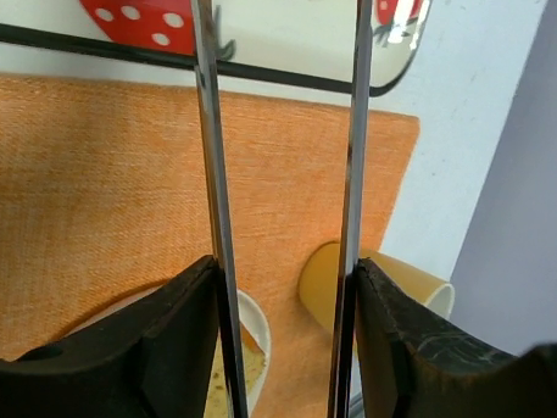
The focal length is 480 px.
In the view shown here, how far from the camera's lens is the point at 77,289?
0.232 m

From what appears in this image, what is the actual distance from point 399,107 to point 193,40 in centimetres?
22.6

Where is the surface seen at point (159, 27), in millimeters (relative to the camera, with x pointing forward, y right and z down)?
(216, -53, -81)

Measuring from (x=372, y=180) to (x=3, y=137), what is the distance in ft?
0.894

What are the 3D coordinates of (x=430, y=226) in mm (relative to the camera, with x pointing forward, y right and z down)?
(575, 186, 21)

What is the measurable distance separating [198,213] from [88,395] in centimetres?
21.0

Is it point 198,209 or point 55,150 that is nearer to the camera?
point 55,150

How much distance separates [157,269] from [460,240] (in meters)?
0.536

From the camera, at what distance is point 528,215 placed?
2.286ft

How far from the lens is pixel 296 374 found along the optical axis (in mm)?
438

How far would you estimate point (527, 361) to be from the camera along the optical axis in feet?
0.125

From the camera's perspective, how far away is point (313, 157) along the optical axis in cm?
32.3

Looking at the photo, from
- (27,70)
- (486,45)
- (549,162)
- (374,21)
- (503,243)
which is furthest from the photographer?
(503,243)

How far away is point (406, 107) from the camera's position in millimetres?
415

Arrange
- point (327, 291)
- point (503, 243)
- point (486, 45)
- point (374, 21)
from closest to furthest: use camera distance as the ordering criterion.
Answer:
point (374, 21) → point (327, 291) → point (486, 45) → point (503, 243)

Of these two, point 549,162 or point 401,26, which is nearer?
point 401,26

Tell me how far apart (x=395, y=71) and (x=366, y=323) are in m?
0.285

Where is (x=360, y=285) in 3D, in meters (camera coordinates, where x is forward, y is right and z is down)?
(0.126, 0.022, 0.020)

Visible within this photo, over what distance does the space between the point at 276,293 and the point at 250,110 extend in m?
0.154

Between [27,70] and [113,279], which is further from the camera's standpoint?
[113,279]

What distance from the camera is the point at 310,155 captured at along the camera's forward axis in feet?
1.050

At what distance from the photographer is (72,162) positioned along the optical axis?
20.2 cm

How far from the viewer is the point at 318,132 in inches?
12.42
